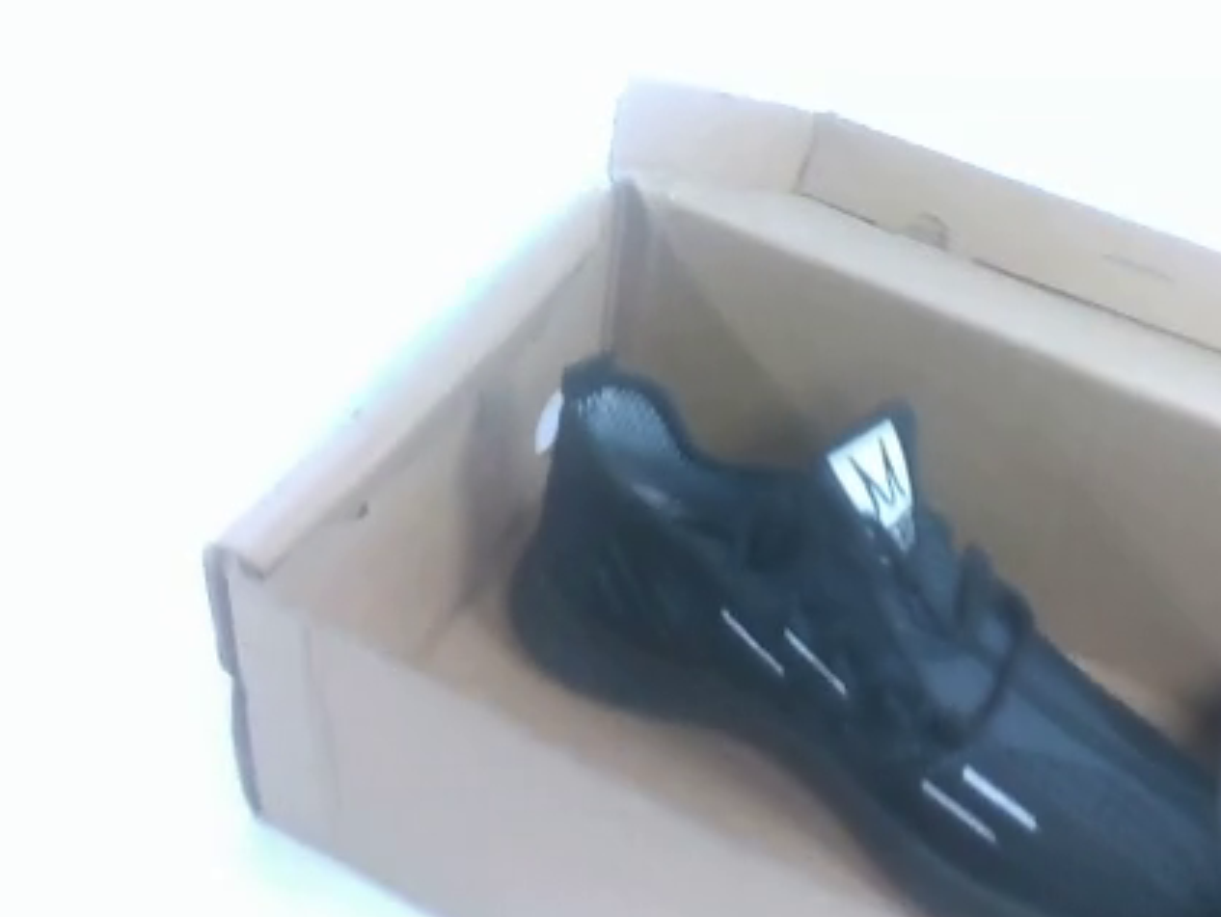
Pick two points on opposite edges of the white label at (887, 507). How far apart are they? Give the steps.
Actual size: about 3.5 cm
Edges: (859, 437), (903, 547)
Size in the image = sqrt((903 - 859)^2 + (547 - 437)^2) = 118 px
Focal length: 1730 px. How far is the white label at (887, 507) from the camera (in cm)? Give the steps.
Distance from the camera = focal length * actual size / size in the image = 1730 * 3.5 / 118 = 51.3 cm
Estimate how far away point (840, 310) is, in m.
0.586
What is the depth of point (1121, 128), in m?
0.804
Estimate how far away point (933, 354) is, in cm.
57.5
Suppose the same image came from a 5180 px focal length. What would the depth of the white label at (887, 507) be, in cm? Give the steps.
Distance from the camera = focal length * actual size / size in the image = 5180 * 3.5 / 118 = 153.6 cm
